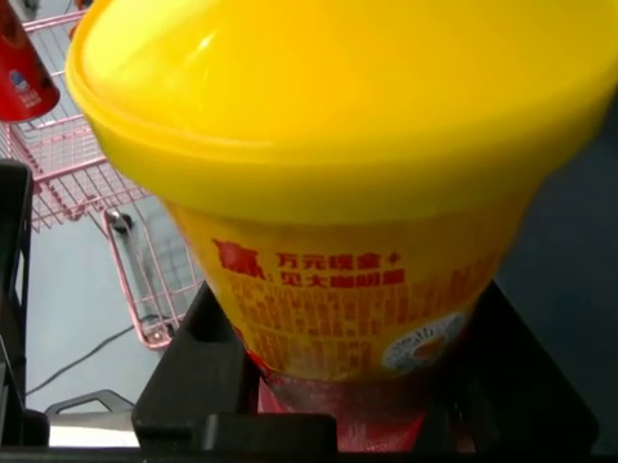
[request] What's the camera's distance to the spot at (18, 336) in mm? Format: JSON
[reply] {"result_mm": 444}
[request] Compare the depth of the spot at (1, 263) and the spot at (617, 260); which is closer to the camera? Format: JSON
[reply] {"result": "spot at (617, 260)"}
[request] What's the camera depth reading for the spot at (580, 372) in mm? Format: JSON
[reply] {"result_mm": 225}
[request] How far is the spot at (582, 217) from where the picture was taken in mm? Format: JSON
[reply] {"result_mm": 284}
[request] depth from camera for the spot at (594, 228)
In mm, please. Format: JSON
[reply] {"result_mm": 279}
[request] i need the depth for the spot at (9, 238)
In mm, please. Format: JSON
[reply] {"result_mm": 483}
